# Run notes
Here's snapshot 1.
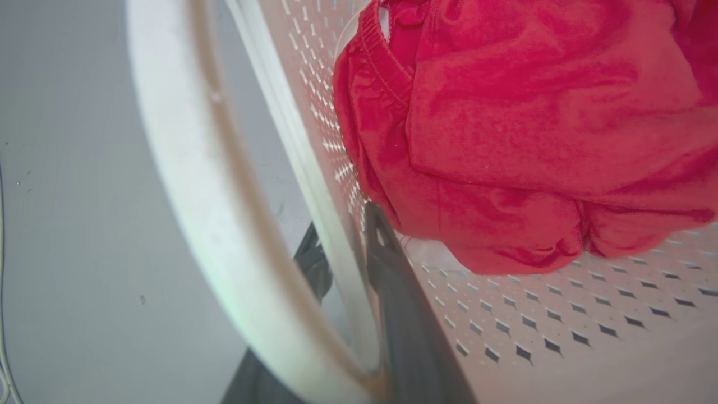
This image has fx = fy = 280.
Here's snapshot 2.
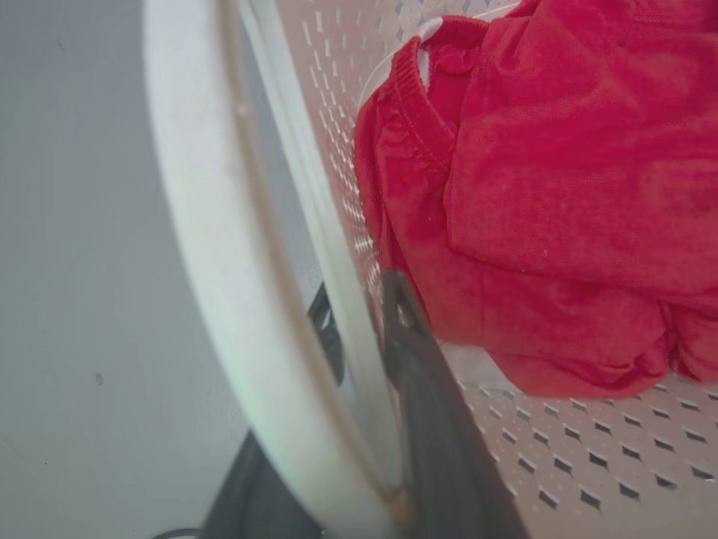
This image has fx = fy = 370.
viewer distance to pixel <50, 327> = 48.8cm
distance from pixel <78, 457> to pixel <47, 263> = 25.6cm
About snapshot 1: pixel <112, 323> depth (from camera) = 24.8cm
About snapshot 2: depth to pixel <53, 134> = 49.1cm
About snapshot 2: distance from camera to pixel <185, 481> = 46.7cm
